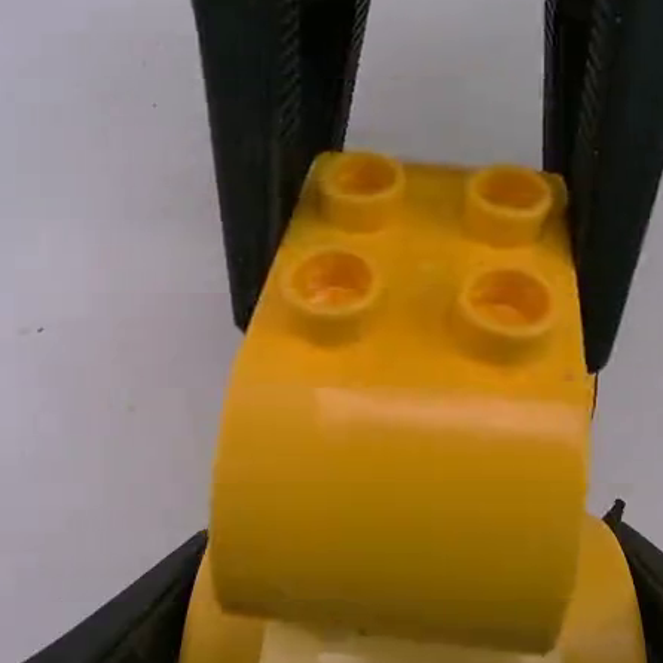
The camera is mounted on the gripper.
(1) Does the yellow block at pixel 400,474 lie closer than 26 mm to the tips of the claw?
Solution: no
